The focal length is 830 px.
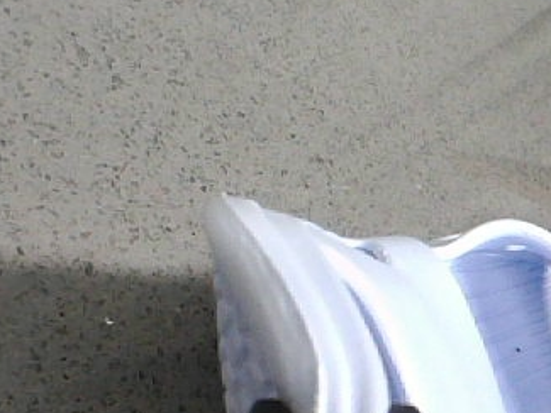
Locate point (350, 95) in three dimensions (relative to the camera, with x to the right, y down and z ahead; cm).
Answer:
(4.0, -6.0, 44.8)

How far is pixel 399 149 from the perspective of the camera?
1.506 ft

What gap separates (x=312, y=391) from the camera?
0.338 ft

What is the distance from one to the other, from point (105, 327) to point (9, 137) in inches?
2.74

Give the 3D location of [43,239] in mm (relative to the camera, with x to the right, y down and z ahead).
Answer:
(-73, 11, 271)

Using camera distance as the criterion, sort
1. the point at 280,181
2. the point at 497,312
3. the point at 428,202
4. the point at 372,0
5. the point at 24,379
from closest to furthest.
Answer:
the point at 24,379, the point at 497,312, the point at 280,181, the point at 428,202, the point at 372,0

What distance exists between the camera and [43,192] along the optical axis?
0.280 m

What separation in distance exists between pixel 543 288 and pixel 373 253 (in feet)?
0.452

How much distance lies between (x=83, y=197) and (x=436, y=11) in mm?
370

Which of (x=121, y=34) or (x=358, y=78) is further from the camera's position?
(x=358, y=78)

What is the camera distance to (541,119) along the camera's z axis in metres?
0.636

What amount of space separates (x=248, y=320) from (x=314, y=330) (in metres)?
0.016

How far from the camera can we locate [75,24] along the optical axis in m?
0.327

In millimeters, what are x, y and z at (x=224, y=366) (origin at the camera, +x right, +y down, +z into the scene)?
(-9, 30, 155)

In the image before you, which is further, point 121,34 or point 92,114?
point 121,34

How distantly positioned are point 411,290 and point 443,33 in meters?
0.455

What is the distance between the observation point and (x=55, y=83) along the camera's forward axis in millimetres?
305

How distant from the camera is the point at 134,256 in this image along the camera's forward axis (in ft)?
0.960

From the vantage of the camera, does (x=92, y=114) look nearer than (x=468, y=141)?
Yes

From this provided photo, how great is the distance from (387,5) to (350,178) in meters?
0.172

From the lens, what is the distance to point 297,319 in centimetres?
11.3

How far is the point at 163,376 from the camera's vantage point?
0.277 m

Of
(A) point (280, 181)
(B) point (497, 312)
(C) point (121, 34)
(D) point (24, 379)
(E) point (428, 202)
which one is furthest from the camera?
(E) point (428, 202)
